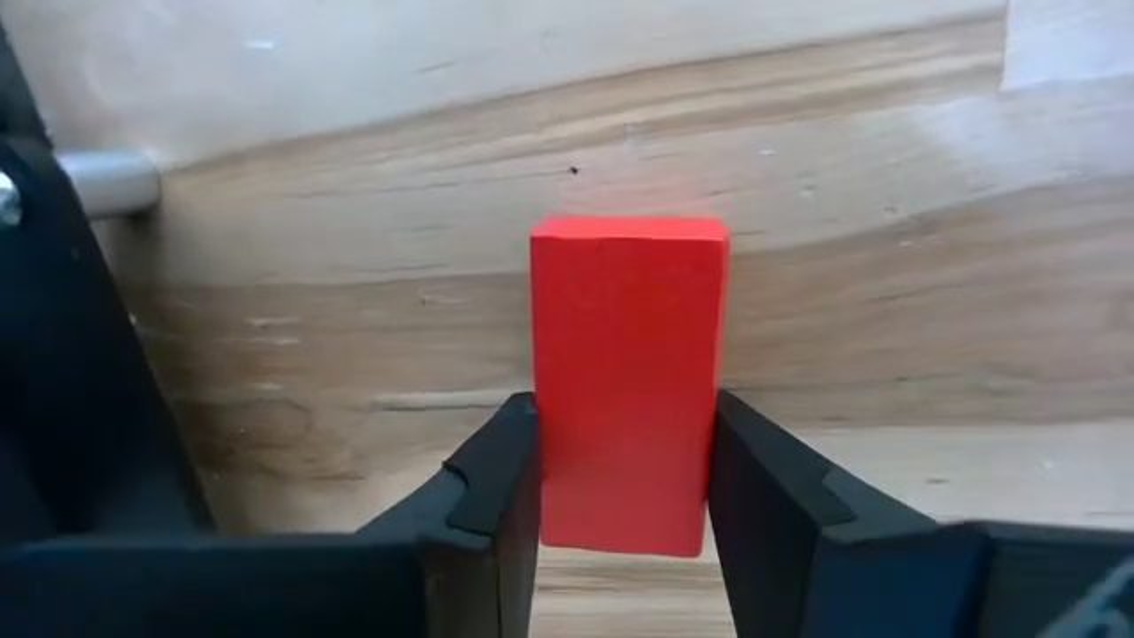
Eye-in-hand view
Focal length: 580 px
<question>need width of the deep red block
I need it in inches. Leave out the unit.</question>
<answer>1.1</answer>
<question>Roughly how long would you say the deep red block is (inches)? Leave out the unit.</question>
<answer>2.3</answer>
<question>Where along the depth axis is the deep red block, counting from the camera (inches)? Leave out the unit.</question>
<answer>3.4</answer>
